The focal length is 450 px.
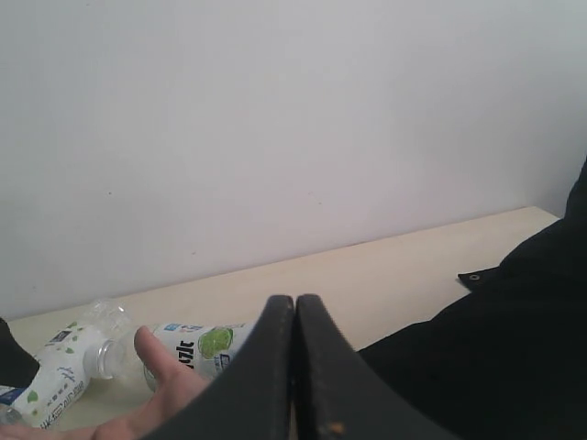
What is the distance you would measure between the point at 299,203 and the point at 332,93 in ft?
0.556

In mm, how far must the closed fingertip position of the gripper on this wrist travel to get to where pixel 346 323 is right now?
423

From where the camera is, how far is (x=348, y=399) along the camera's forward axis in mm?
71

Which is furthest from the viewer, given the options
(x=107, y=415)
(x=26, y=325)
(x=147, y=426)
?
(x=26, y=325)

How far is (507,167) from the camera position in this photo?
69.8 centimetres

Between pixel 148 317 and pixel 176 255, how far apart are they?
10.5 centimetres

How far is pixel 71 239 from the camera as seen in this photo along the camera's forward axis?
66.5 centimetres

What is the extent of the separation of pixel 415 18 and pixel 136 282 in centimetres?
55.4

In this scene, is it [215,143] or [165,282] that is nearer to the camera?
[215,143]

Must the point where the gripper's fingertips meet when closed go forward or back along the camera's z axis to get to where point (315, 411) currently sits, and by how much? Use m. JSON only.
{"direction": "back", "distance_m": 0.051}

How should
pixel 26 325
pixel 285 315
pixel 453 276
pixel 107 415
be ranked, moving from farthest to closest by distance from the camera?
1. pixel 26 325
2. pixel 453 276
3. pixel 107 415
4. pixel 285 315

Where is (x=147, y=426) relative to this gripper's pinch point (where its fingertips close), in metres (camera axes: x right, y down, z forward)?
(-0.094, 0.110, 0.172)

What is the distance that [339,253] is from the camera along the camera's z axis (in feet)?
2.290

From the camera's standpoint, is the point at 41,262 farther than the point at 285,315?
Yes

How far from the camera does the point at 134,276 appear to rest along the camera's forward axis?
70.3 centimetres

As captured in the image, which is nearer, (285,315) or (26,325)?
(285,315)

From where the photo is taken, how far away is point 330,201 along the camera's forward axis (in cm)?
68.6

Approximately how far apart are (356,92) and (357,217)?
0.196 meters

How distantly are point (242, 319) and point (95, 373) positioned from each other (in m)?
0.184

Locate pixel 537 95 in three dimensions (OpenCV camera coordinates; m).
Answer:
(0.351, -0.152, 0.652)

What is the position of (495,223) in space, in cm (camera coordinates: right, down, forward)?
(31.1, 3.3, 69.6)

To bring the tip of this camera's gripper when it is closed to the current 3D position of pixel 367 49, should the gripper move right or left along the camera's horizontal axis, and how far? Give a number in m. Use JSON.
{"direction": "right", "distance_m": 0.097}

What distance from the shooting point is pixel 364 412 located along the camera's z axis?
6.7 centimetres

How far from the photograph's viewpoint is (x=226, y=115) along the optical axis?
2.001 ft

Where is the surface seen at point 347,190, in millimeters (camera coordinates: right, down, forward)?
(83, -18, 681)

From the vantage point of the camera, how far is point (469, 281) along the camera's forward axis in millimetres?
554

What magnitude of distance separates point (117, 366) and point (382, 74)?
1.553 feet
